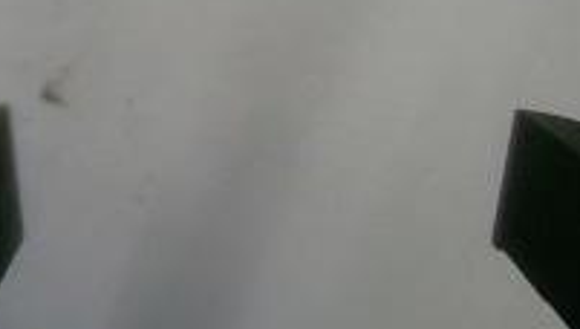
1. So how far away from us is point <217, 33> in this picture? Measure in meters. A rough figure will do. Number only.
0.19
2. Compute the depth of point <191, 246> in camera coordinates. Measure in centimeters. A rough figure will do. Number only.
20
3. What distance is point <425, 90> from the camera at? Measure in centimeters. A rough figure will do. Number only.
20
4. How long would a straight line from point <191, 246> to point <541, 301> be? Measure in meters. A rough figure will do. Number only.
0.11
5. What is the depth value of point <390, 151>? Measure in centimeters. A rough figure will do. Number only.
20
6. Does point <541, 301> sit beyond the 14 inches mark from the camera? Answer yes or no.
no
